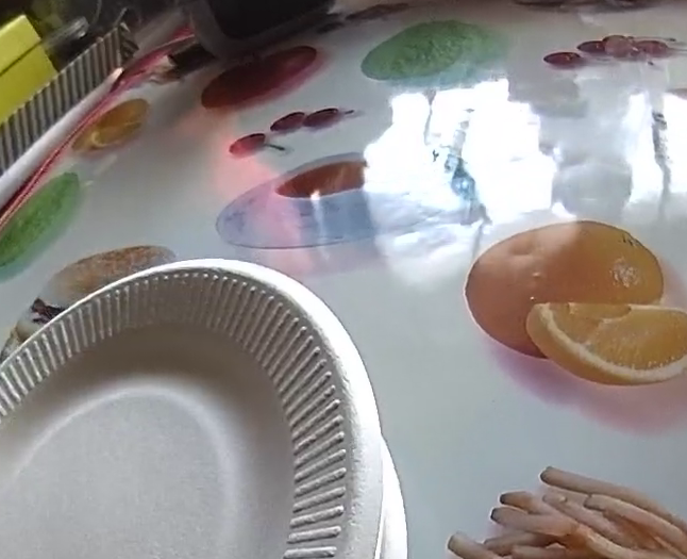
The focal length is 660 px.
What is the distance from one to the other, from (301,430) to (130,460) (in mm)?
60

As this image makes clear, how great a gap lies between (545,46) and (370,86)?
10.1 centimetres

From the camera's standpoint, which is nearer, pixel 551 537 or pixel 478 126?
pixel 551 537

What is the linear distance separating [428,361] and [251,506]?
0.245 feet

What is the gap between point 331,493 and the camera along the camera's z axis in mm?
129

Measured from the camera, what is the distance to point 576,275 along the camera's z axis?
0.673 feet

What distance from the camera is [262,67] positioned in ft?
1.459

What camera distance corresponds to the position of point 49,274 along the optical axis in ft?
1.085

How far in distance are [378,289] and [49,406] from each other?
11.9 cm

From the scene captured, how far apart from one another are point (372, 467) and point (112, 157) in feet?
1.153

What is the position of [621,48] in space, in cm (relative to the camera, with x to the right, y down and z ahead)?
(14.8, -13.3, 31.9)

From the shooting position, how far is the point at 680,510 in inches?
5.38

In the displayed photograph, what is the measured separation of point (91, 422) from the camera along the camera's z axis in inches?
7.53

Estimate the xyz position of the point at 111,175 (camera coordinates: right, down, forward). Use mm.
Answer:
(-143, -71, 394)

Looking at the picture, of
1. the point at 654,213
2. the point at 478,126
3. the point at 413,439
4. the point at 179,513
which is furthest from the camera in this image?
the point at 478,126

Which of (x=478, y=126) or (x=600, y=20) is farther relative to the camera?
(x=600, y=20)

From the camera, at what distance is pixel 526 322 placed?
19.6cm

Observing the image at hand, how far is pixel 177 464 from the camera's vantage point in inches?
6.55

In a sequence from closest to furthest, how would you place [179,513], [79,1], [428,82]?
[179,513] → [428,82] → [79,1]

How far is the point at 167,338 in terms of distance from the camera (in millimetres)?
191

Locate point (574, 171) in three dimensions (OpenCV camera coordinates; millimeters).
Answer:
(90, -46, 246)

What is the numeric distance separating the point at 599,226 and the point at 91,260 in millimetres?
240

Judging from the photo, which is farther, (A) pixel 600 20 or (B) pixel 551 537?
(A) pixel 600 20
